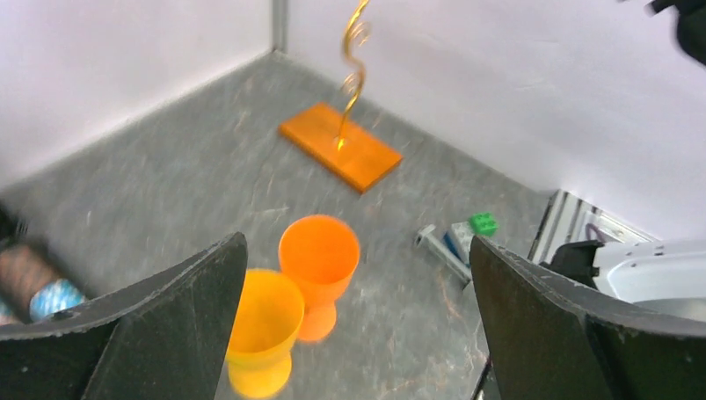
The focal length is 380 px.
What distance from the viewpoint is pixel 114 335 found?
0.07 metres

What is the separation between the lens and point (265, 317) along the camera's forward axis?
1.332 feet

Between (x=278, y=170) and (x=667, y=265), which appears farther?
(x=278, y=170)

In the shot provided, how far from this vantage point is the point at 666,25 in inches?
20.35

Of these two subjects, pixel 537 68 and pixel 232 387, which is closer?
pixel 232 387

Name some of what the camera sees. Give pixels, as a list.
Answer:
- cups [357, 245]

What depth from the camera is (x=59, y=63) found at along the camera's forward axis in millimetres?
568

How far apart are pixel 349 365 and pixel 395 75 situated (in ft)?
1.95

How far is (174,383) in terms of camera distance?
0.09 metres

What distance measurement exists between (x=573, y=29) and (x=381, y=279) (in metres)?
0.49

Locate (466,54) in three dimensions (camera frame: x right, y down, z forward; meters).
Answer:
(0.214, -0.273, 0.706)

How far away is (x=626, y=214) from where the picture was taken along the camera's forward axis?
0.71 metres

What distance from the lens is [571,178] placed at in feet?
2.39

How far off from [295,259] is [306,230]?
0.111 feet

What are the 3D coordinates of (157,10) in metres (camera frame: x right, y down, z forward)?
(-0.331, -0.321, 0.649)

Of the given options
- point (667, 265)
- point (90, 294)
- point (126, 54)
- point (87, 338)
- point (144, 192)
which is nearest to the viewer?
point (87, 338)

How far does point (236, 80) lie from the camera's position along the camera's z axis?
2.667 ft

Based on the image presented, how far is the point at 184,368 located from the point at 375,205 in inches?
22.16
